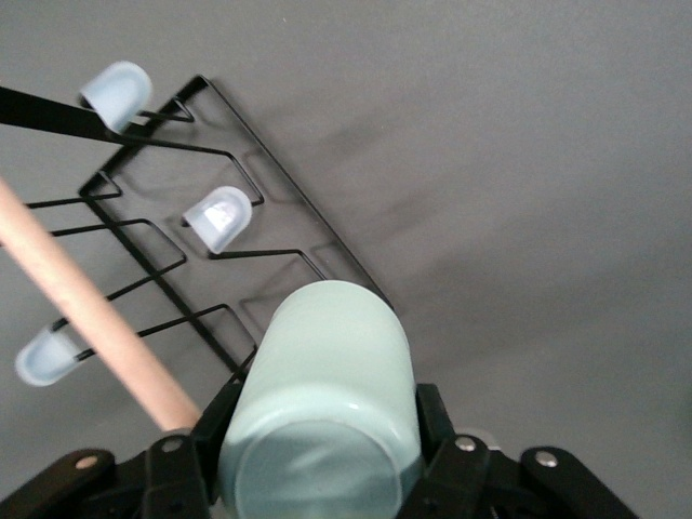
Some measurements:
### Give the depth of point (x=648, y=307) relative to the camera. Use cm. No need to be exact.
31

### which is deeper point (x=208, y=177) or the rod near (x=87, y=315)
point (x=208, y=177)

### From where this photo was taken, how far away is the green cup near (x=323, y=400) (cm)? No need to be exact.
11

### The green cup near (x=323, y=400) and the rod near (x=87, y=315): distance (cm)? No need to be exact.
9

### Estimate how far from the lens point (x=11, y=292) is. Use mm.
330

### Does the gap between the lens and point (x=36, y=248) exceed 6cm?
yes

